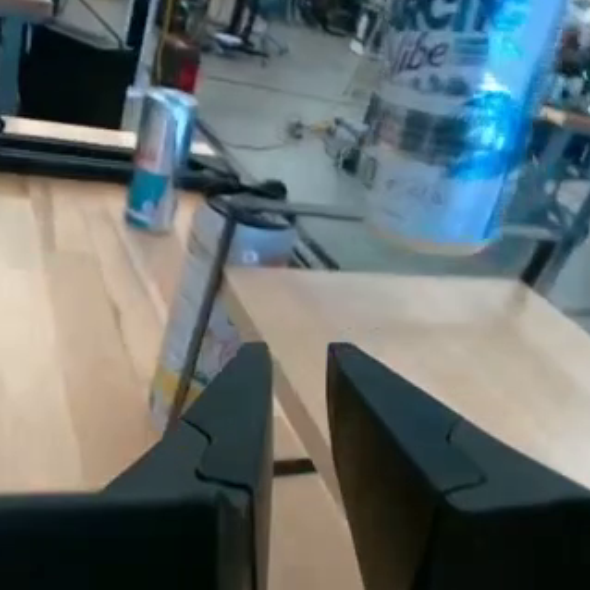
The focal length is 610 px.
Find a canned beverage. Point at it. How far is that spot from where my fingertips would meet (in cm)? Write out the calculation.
Where the fingertips would meet: at (293, 377), depth ~ 10.9 cm
Canned beverage: at (169, 106), depth ~ 55.4 cm
Ahead = object depth - fingertip depth = 55.4 - 10.9 = 44.5 cm
Right of the fingertips ~ -7.0 cm
Down from the fingertips ~ -17.3 cm
Total distance = sqrt(ahead**2 + right**2 + down**2) = sqrt(44.5**2 + (-7.0)**2 + (-17.3)**2) = 48.3 cm
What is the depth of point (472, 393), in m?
0.239
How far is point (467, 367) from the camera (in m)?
0.255
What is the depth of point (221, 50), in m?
5.093
